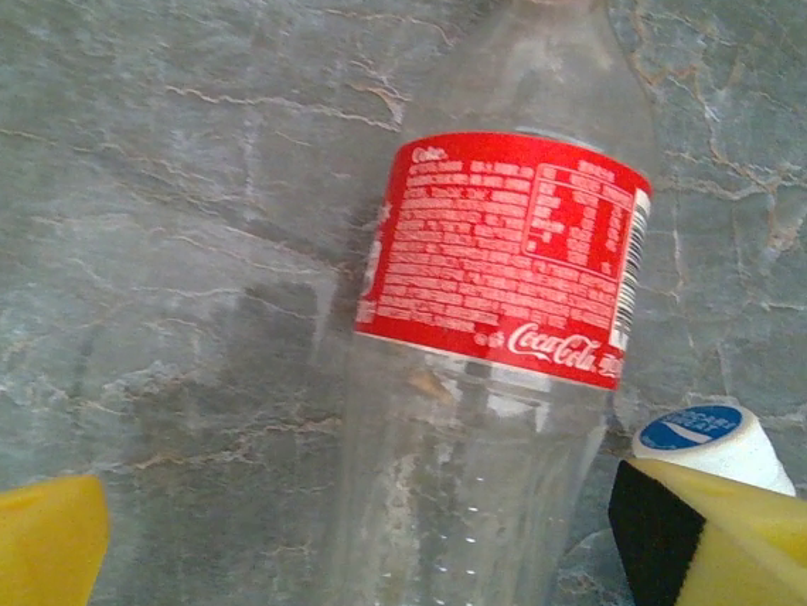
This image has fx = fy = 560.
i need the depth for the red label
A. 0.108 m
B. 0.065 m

A. 0.108 m

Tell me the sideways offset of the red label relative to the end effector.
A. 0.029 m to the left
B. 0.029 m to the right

B. 0.029 m to the right

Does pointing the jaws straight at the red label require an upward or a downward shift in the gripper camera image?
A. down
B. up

B. up

